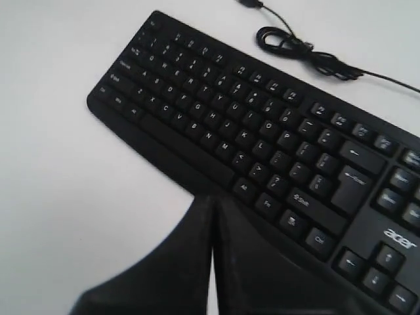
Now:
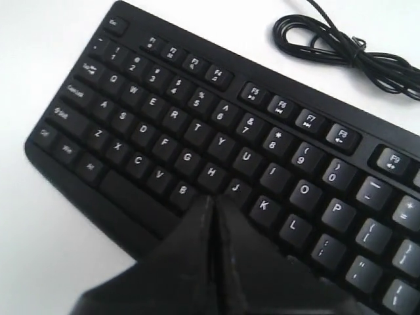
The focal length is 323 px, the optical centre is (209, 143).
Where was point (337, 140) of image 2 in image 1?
[289, 98]
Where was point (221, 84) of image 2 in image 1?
[221, 64]
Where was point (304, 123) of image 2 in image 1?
[271, 88]
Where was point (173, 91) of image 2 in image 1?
[190, 67]
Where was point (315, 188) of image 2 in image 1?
[274, 124]
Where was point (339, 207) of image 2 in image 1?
[288, 135]
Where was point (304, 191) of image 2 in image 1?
[268, 126]
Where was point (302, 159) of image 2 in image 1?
[268, 108]
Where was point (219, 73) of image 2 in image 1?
[220, 57]
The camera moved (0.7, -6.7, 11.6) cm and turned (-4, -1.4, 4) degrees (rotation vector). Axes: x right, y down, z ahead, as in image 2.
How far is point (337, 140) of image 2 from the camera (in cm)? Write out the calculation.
Match in image 1: (289, 98)
Lens distortion: small
With the camera's turn undone = (289, 98) rotated by (4, 1.4, -4) degrees = (294, 69)
Shift in y = 69 - 140 = -71 px
Pixels from centre = 69 - 143 = -74 px
Depth = (focal length × move down - pixels from centre × move ahead) / shift = (323 × (-6.7) - (-74) × 11.6) / (-71) = (-2164.1 - (-858.4)) / (-71) = -1305.7 / (-71) = 18.4 cm
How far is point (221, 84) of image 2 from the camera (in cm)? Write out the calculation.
Match in image 1: (221, 64)
Lens distortion: small
With the camera's turn undone = (221, 64) rotated by (4, 1.4, -4) degrees = (223, 39)
Shift in y = 39 - 84 = -45 px
Pixels from centre = 39 - 143 = -104 px
Depth = (focal length × move down - pixels from centre × move ahead) / shift = (323 × (-6.7) - (-104) × 11.6) / (-45) = (-2164.1 - (-1206.4)) / (-45) = -957.7 / (-45) = 21.3 cm
